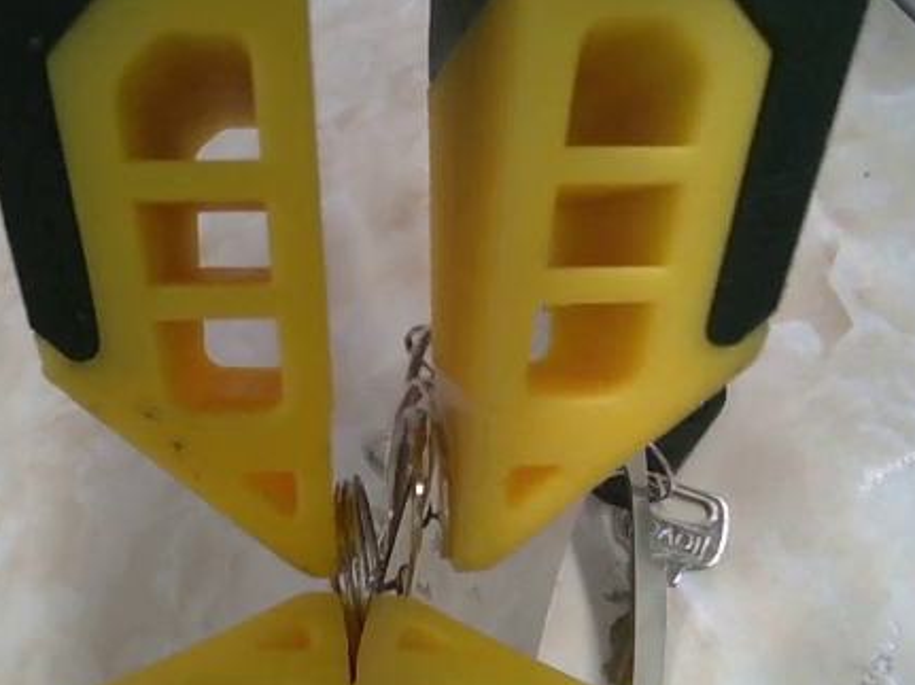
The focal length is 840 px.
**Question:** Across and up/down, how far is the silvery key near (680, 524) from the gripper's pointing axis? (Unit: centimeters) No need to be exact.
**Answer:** 8 centimeters to the right, then 6 centimeters down

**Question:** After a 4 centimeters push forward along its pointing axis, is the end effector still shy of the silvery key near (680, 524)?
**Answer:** Yes

